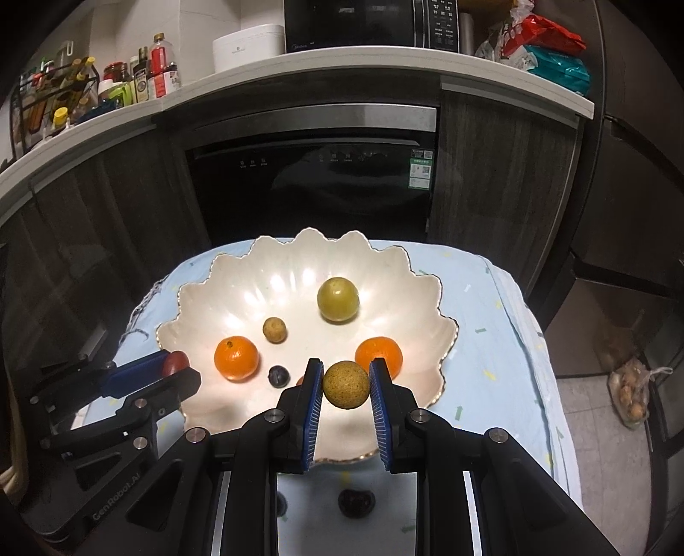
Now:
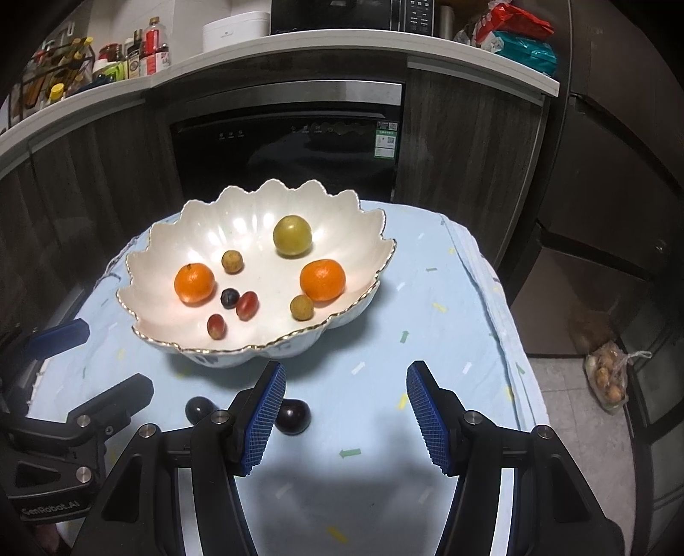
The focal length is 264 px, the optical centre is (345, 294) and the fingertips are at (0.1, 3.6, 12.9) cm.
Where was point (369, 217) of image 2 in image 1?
[422, 282]
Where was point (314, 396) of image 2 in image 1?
[378, 479]
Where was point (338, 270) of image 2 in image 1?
[395, 350]
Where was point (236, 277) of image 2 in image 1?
[280, 347]
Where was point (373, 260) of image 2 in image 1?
[432, 338]
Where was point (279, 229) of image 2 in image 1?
[324, 293]
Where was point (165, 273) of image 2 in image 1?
[202, 342]
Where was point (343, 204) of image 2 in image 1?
[391, 261]
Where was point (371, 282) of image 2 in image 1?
[433, 371]
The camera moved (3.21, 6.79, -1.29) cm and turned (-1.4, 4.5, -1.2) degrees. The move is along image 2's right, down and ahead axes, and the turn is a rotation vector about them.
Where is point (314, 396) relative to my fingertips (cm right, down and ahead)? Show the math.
Same point in image 1: (378, 479)
Lens distortion: too large to triangulate
Depth ≈ 19.2 cm
Right of the camera ≈ -2.4 cm
Down from the camera ≈ 7.9 cm
Offset = (right, down, depth) − fingertips = (-2.4, 7.9, 19.2) − (0.1, 3.6, 12.9) = (-2.5, 4.3, 6.3) cm
Between the fingers? no
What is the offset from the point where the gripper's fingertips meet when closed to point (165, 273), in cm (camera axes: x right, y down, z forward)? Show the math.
Same point in image 1: (202, 342)
Lens distortion: too large to triangulate
Depth ≈ 25.5 cm
Right of the camera ≈ -21.1 cm
Down from the camera ≈ -2.4 cm
Offset = (right, down, depth) − fingertips = (-21.1, -2.4, 25.5) − (0.1, 3.6, 12.9) = (-21.2, -6.0, 12.6) cm
Between the fingers? no
